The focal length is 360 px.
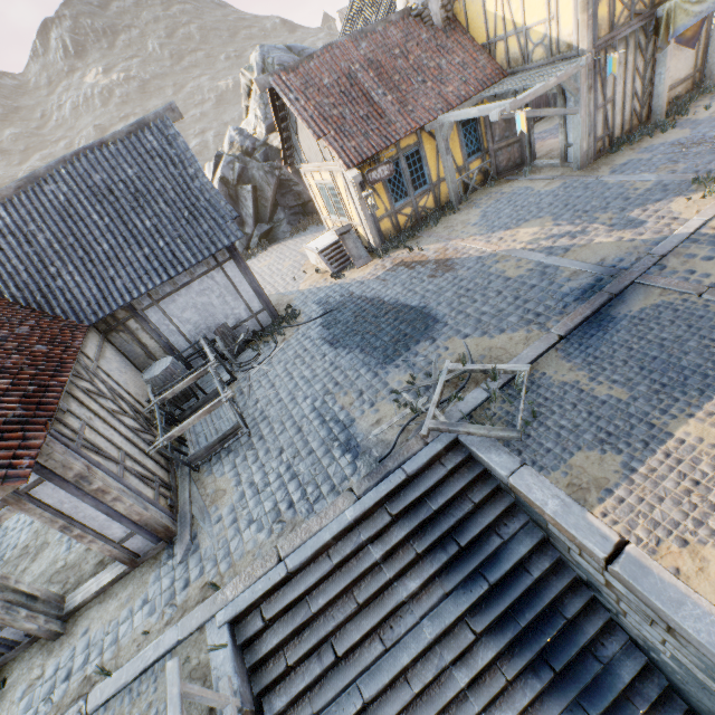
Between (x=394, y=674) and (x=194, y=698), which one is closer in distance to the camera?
(x=194, y=698)

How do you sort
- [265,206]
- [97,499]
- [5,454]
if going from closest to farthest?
[5,454] → [97,499] → [265,206]

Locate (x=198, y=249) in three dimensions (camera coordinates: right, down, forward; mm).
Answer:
(-3980, -2695, 8938)

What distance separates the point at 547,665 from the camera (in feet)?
15.9

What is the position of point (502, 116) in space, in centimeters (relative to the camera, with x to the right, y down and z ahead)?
(372, -619, 920)

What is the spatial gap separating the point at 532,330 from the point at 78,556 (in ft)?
33.1

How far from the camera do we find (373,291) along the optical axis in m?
10.7

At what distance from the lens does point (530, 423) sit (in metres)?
5.51

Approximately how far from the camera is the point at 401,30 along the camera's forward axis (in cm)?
1170

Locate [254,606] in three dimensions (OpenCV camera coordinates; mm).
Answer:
(-1501, 3610, 5191)

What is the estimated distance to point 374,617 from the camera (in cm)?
506

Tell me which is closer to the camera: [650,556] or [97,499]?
[650,556]

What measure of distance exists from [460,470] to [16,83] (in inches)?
4629

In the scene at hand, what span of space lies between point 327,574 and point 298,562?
0.47m

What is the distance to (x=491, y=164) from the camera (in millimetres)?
13281

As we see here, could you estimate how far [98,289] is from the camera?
8523 millimetres

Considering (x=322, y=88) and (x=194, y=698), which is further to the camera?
(x=322, y=88)

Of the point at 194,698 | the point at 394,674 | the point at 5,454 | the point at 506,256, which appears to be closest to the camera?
the point at 194,698

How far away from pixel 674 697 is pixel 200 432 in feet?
30.0

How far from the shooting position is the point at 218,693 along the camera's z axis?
4070mm

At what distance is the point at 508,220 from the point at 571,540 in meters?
9.10

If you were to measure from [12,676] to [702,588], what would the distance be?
9.64 meters

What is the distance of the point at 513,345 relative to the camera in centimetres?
689
